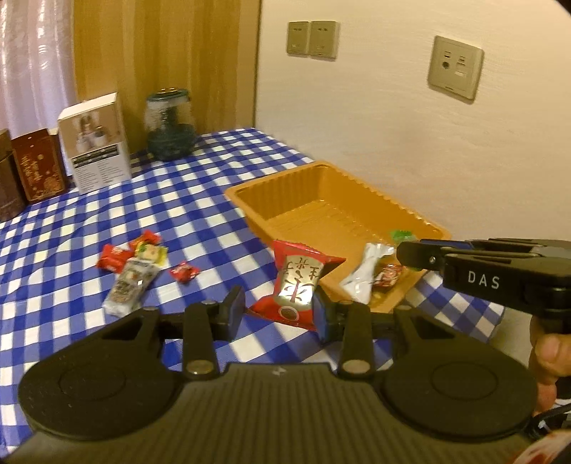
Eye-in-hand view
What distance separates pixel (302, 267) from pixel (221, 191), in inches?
Roughly 15.0 in
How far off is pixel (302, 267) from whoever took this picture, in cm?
Roughly 15.1 cm
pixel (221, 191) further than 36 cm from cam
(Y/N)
Y
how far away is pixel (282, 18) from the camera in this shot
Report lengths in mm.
Roughly 532 mm
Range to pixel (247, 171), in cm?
Roughly 56.8 cm
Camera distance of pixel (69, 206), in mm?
Roughly 436 mm
